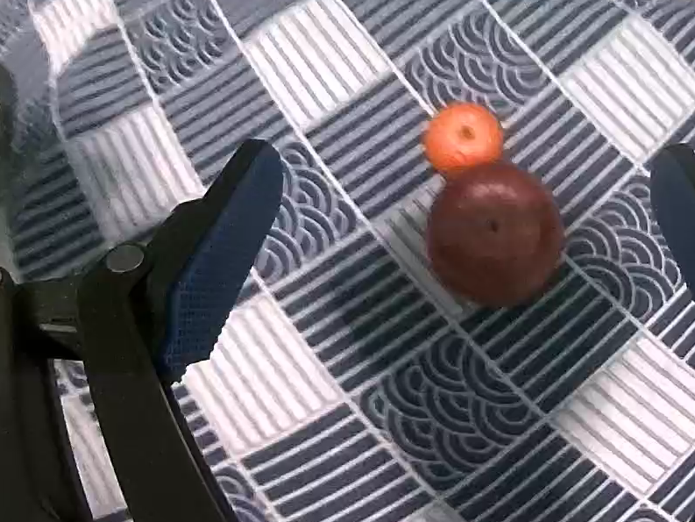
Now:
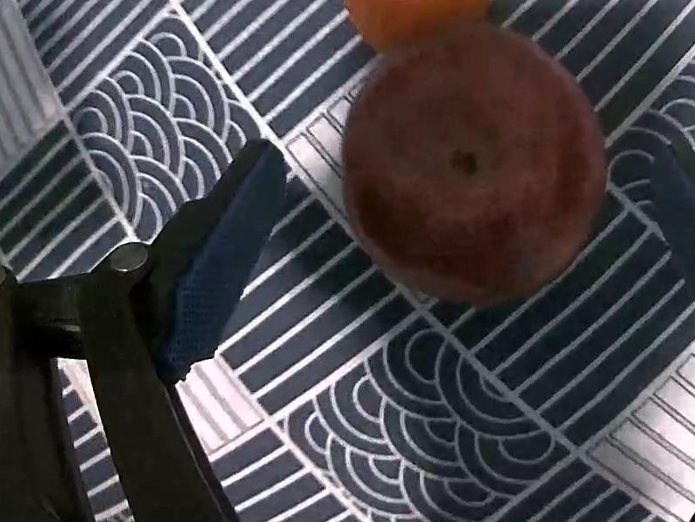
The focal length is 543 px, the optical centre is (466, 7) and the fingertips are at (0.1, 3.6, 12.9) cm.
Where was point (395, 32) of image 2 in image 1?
[455, 166]
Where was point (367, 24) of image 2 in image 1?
[439, 161]
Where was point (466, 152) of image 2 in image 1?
[493, 221]
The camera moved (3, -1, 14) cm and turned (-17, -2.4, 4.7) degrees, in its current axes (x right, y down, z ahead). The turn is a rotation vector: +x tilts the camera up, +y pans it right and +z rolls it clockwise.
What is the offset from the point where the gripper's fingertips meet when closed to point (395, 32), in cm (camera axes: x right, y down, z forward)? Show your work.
Same point in image 1: (455, 166)
Lens distortion: small
With the camera's turn undone = (455, 166) rotated by (17, 2.4, -4.7) degrees = (484, 0)
Disparity in x = 484 - 395 = 89 px
Pixels from centre = 484 - 466 = 18 px
Depth = (focal length * move right - pixels from centre * move ahead) / disparity = (543 * 3 - 18 * 14) / 89 = (1629 - 252) / 89 = 1377 / 89 = 15.5 cm
Right of the camera = (x - centre x) * depth / focal length = (395 - 466) * 15.5 / 543 = -2.0 cm
Down from the camera = (y - centre y) * depth / focal length = (32 - 7) * 15.5 / 543 = 0.7 cm
From the fingertips = (right, down, depth) - fingertips = (-2.0, 0.7, 15.5) - (0.1, 3.6, 12.9) = (-2.1, -2.9, 2.6) cm
Would the fingertips close on that exact spot? no
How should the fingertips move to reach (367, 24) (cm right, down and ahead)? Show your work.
Same point in image 1: (439, 161)
Lens distortion: small
With the camera's turn undone = (439, 161) rotated by (17, 2.4, -4.7) degrees = (468, -3)
Disparity in x = 468 - 367 = 101 px
Pixels from centre = 468 - 466 = 2 px
Depth = (focal length * move right - pixels from centre * move ahead) / disparity = (543 * 3 - 2 * 14) / 101 = (1629 - 28) / 101 = 1601 / 101 = 15.9 cm
Right of the camera = (x - centre x) * depth / focal length = (367 - 466) * 15.9 / 543 = -2.9 cm
Down from the camera = (y - centre y) * depth / focal length = (24 - 7) * 15.9 / 543 = 0.5 cm
From the fingertips = (right, down, depth) - fingertips = (-2.9, 0.5, 15.9) - (0.1, 3.6, 12.9) = (-3.0, -3.1, 3.0) cm
Would the fingertips close on that exact spot? no
